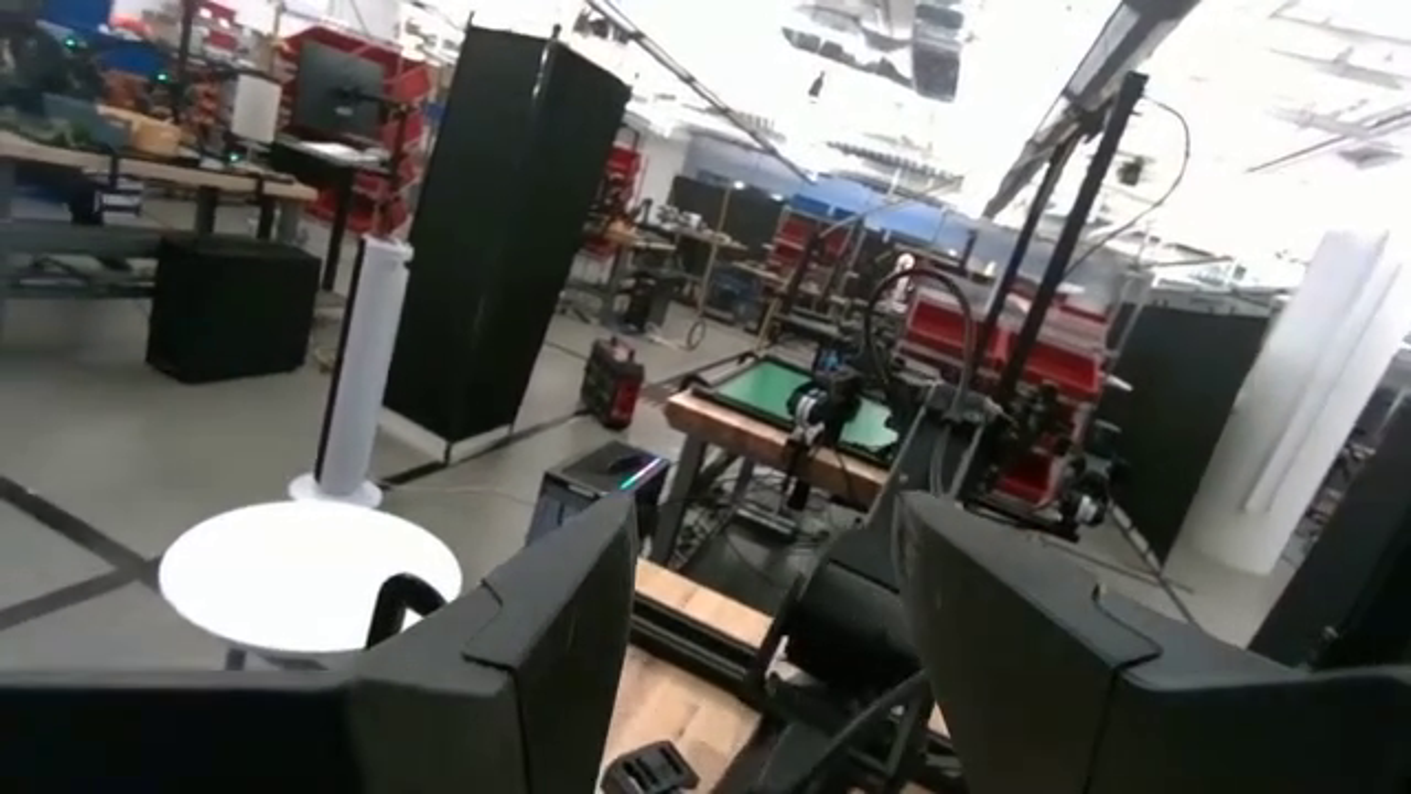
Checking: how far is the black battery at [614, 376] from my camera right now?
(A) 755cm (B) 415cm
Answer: (B)
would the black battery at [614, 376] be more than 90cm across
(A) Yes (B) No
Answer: (B)
